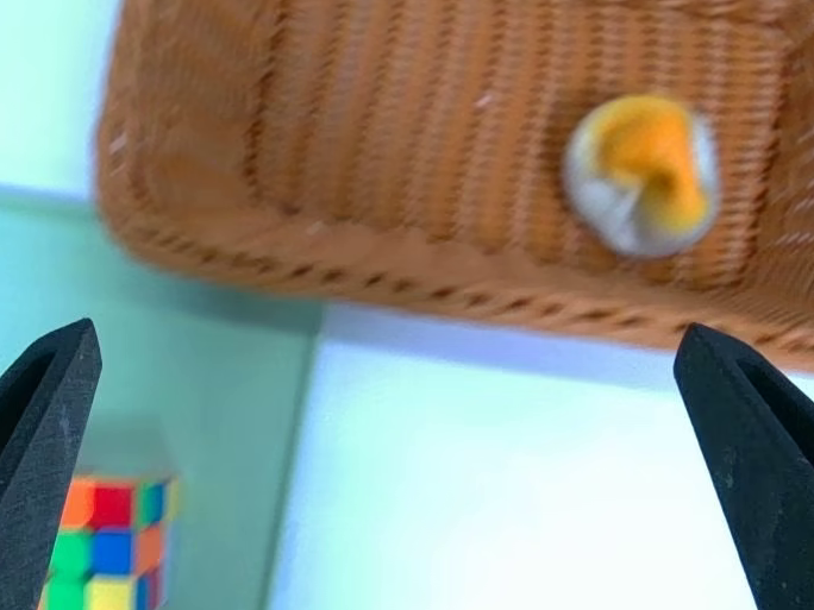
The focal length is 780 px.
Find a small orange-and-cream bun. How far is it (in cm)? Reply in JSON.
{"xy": [644, 173], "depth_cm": 31.7}
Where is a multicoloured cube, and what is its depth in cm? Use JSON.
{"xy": [111, 551], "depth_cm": 29.6}
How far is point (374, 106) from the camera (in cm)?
35.2
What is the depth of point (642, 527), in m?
0.34
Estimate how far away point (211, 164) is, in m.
0.33
